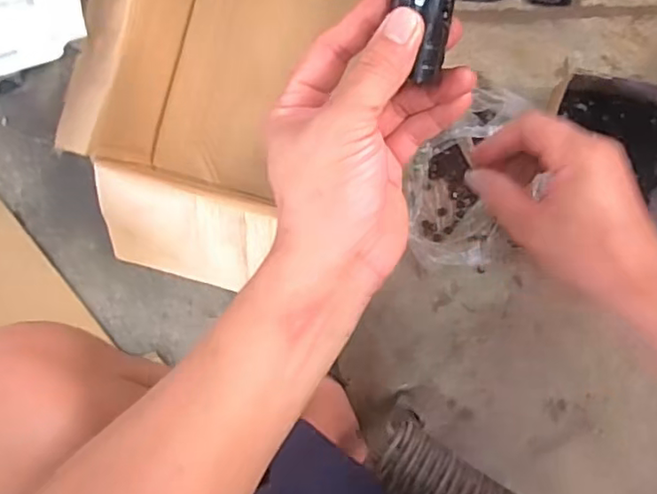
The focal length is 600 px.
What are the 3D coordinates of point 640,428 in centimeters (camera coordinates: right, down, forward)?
(36.5, 21.2, 70.1)

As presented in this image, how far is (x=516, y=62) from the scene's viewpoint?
2.269ft

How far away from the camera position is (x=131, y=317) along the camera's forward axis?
0.796 metres

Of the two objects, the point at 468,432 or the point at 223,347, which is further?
the point at 468,432

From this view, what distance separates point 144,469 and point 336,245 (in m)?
0.130

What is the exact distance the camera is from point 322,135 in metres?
0.274

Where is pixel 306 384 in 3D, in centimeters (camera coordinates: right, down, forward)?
(-1.0, 6.7, 29.8)

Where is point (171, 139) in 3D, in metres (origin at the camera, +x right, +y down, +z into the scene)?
(-0.200, -0.138, 0.771)

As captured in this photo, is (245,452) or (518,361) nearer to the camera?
(245,452)

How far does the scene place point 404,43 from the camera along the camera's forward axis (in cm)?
28.1

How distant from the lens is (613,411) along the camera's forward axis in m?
0.696

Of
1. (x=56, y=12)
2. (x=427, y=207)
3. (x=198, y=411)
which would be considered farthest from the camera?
(x=427, y=207)

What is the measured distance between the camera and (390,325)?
0.725 m

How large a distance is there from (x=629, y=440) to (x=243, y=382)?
59.2cm

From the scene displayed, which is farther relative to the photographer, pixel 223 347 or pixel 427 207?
pixel 427 207

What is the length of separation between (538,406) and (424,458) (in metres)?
0.243

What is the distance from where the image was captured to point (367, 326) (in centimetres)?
72.9

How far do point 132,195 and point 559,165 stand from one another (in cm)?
46.9

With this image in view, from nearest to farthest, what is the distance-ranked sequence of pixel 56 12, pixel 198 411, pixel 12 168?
pixel 198 411
pixel 56 12
pixel 12 168

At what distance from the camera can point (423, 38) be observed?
287mm

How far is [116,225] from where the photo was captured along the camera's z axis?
0.688 meters

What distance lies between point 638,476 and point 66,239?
763 mm

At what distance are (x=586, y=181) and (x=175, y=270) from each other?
492 millimetres
